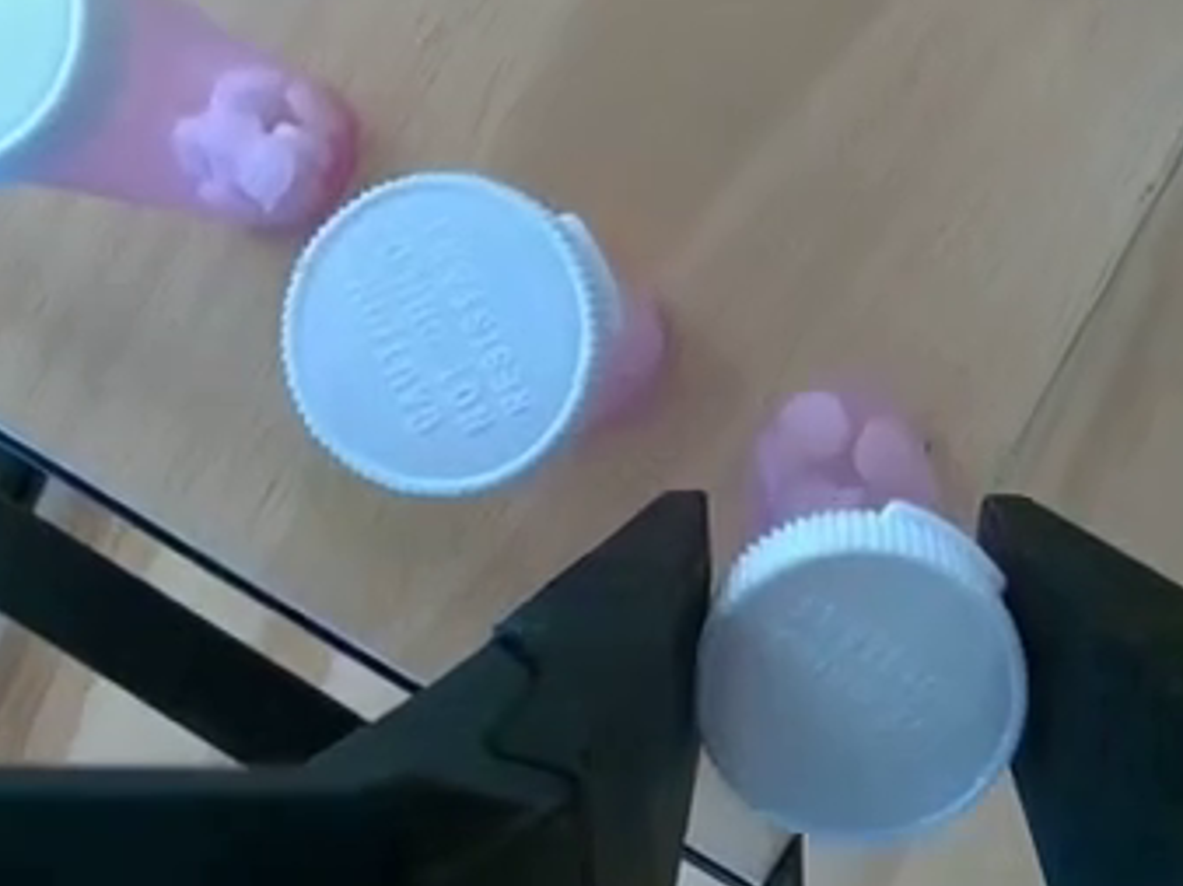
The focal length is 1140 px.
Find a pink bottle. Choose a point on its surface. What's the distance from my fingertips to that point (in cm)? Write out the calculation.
Where the fingertips would meet: pixel (864, 551), depth ≈ 11.0 cm
Pink bottle: pixel (859, 649), depth ≈ 8.8 cm
Forward = object depth - fingertip depth = 8.8 - 11.0 = -2.2 cm
Right of the fingertips ≈ -0.2 cm
Down from the fingertips ≈ 0.4 cm
Straight-line distance = sqrt(forward^2 + right^2 + down^2) = sqrt((-2.2)^2 + (-0.2)^2 + 0.4^2) = 2.2 cm
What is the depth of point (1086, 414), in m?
0.299
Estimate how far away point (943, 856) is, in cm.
30.3
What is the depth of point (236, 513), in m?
0.155
